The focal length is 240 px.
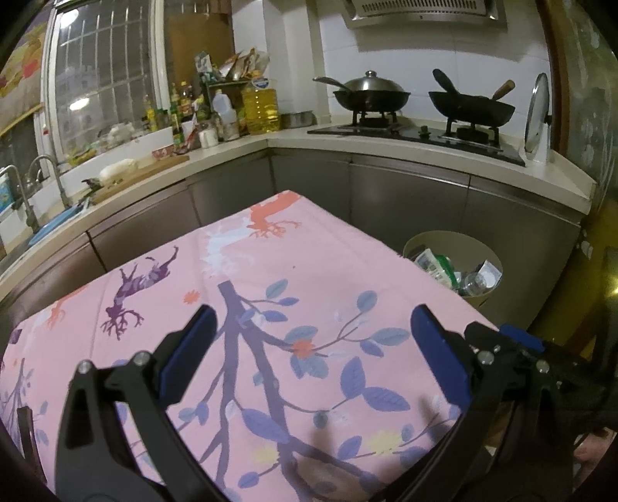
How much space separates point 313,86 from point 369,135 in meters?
0.67

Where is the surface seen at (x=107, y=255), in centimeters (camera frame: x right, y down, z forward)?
(-61.4, 3.1, 51.8)

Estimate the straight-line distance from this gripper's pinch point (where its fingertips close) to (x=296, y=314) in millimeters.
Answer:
184

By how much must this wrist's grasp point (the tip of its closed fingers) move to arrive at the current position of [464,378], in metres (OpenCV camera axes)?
(0.052, 0.011, -0.071)

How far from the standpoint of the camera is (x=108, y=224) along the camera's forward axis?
505 mm

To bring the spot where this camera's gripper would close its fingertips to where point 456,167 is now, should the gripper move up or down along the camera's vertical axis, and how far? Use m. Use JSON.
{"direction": "up", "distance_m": 0.229}

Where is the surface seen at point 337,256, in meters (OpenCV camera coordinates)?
(0.041, 0.019, 0.393)

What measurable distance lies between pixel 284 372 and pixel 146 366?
20.5 cm

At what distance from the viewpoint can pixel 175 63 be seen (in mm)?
861

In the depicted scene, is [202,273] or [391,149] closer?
[202,273]

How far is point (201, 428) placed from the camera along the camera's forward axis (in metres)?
0.18

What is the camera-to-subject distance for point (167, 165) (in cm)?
66.7

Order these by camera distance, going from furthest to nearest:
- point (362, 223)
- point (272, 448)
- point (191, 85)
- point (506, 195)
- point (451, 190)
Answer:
point (191, 85) → point (362, 223) → point (451, 190) → point (506, 195) → point (272, 448)

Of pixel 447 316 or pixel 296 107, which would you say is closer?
pixel 447 316

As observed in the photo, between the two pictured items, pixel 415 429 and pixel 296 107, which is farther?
pixel 296 107

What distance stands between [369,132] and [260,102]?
586 millimetres

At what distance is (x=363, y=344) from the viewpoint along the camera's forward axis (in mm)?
262

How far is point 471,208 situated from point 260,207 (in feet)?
1.80

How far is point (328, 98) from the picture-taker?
1160 mm

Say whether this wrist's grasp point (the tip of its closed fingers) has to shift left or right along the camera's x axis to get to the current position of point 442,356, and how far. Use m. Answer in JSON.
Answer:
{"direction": "right", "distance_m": 0.051}

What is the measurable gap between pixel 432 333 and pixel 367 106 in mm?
836

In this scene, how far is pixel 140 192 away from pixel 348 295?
25.57 inches

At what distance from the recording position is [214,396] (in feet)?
0.69

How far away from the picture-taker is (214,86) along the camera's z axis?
3.033 ft

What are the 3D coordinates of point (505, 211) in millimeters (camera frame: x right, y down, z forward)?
(490, -87, 455)

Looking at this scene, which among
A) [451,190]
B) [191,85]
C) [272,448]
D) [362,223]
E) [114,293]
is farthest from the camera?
[191,85]

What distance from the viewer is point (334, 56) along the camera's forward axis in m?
0.99
